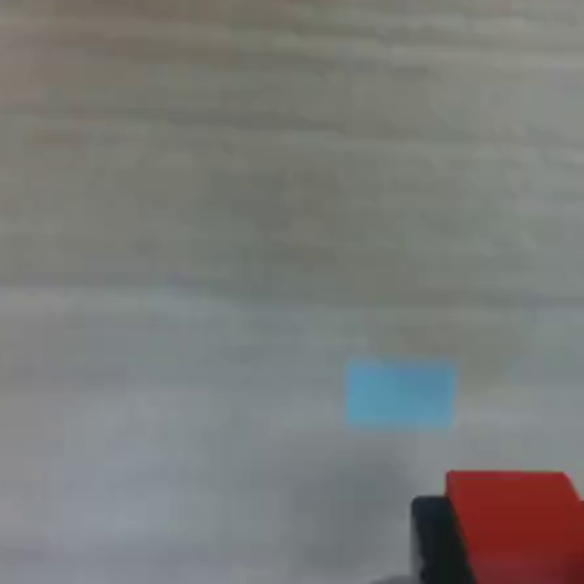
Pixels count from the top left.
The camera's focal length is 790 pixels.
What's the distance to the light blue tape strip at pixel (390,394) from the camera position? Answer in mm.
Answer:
Estimated at 198 mm.
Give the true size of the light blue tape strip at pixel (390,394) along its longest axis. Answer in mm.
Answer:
About 27 mm.
